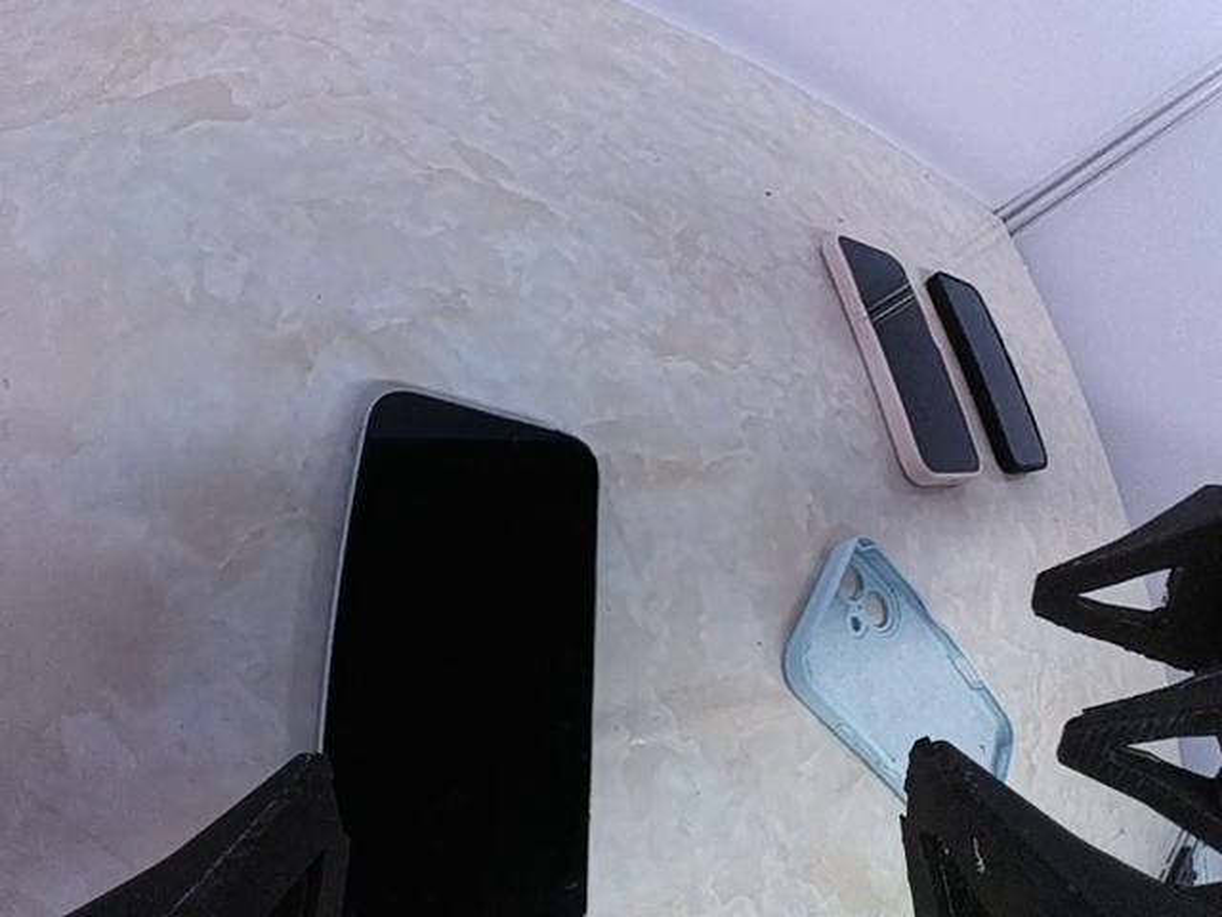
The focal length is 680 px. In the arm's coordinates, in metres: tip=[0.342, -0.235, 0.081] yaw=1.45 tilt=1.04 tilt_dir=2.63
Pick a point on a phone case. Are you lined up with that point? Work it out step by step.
Phone case: at (1007, 419)
Where the gripper would land if lowered straight down: (466, 785)
Gap right in the image ≈ 0.350 m
Gap up in the image ≈ 0.200 m
Image right, in the arm's axes = (cos(yaw), sin(yaw)) = (cos(1.45), sin(1.45)) = (0.121, 0.993)
Image up, in the arm's axes = (-sin(yaw), cos(yaw)) = (-0.993, 0.121)
Move = gap right * image right + gap up * image up = 0.350 * (0.121, 0.993) + 0.200 * (-0.993, 0.121) = (-0.156, 0.372) m
Target = tip + move = (0.342, -0.235) + (-0.156, 0.372) = (0.186, 0.137) m
Length of the move = sqrt((-0.156)^2 + 0.372^2) = 0.403 m
Lined up (within 0.02 m)? 0.403 >= 0.02, so no
